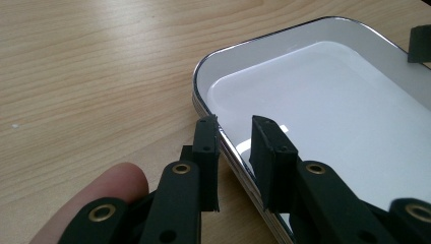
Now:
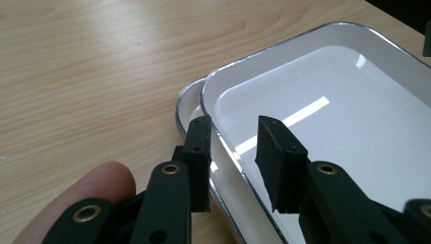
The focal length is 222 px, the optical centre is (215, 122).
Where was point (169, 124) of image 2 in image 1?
[187, 98]
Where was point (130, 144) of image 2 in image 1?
[147, 117]
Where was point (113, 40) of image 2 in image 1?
[126, 11]
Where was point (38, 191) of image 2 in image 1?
[52, 161]
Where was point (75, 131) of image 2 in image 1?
[89, 102]
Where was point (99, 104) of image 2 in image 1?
[113, 75]
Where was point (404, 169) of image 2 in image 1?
out of view
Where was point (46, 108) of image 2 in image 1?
[58, 77]
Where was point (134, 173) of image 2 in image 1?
[152, 146]
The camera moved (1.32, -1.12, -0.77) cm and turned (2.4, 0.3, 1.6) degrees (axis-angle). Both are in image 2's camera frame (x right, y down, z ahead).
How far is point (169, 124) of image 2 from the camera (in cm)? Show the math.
Same point in image 1: (187, 98)
Lens distortion: small
With the camera's turn undone = (187, 98) rotated by (-2.4, -0.3, -1.6) degrees = (185, 108)
Parallax in x = 185 - 169 = 16 px
Pixels from centre = 185 - 215 = -30 px
Depth = (focal length × move right - pixels from centre × move ahead) / parallax = (222 × 1.32 - (-30) × (-0.77)) / 16 = (293.04 - 23.1) / 16 = 269.94 / 16 = 16.9 cm
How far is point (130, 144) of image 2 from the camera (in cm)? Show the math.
Same point in image 1: (147, 117)
Lens distortion: small
With the camera's turn undone = (147, 117) rotated by (-2.4, -0.3, -1.6) degrees = (146, 128)
Parallax in x = 146 - 130 = 16 px
Pixels from centre = 146 - 215 = -69 px
Depth = (focal length × move right - pixels from centre × move ahead) / parallax = (222 × 1.32 - (-69) × (-0.77)) / 16 = (293.04 - 53.13) / 16 = 239.91 / 16 = 15.0 cm
